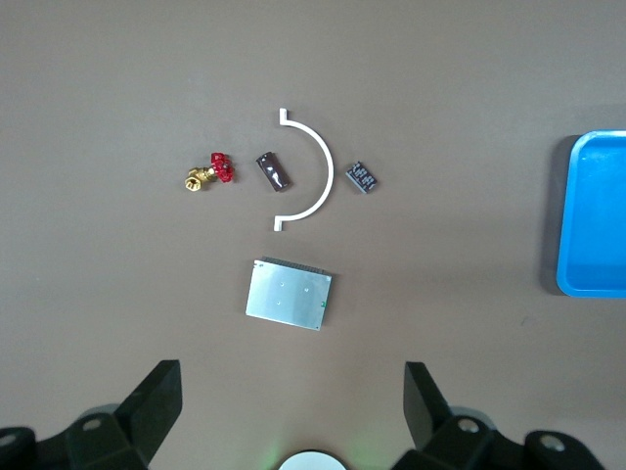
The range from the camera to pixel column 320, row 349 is 69 centimetres.
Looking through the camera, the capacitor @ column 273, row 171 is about 61 centimetres away.
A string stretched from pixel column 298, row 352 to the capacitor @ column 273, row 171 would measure 33 centimetres.
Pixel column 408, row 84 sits 60 centimetres from the camera.
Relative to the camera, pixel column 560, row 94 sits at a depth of 59 centimetres.
